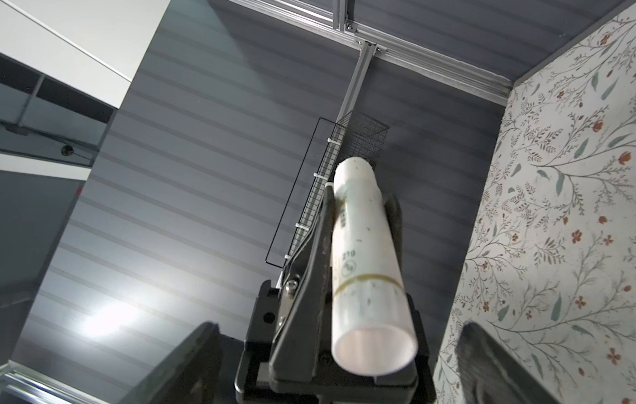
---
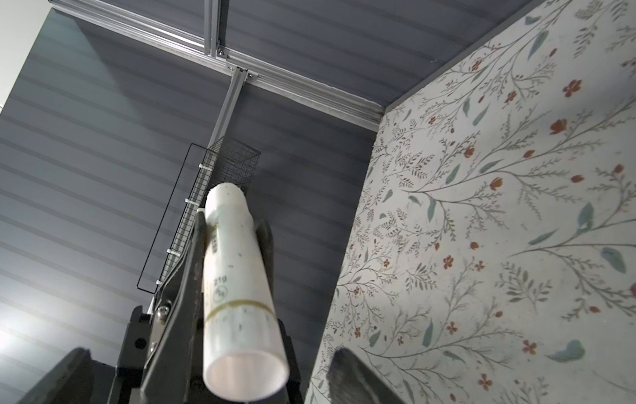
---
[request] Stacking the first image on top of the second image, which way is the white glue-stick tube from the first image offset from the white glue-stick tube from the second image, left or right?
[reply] Right
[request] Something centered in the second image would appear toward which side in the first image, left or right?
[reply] Right
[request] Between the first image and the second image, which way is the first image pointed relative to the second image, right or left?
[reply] Left
